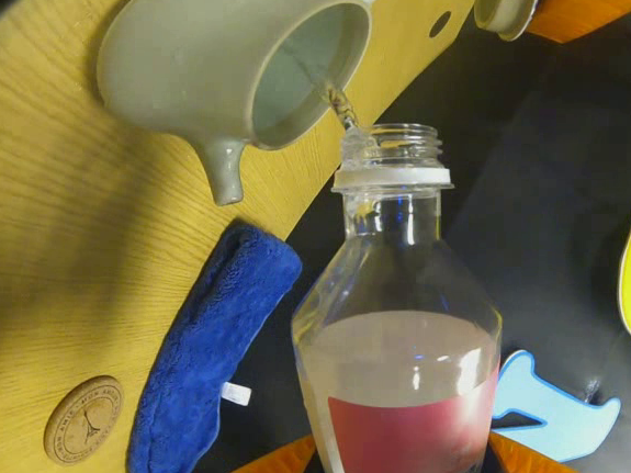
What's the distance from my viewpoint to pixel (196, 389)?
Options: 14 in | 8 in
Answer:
14 in
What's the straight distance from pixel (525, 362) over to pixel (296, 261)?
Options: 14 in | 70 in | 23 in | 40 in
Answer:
14 in
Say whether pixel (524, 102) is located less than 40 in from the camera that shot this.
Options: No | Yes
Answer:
Yes
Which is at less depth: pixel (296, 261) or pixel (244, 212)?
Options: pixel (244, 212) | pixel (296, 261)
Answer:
pixel (244, 212)
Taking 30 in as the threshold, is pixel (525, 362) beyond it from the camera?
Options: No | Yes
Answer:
No
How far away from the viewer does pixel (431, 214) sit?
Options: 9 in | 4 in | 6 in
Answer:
4 in
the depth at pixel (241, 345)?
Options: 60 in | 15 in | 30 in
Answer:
15 in
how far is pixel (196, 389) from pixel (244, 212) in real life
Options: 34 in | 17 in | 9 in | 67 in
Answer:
9 in
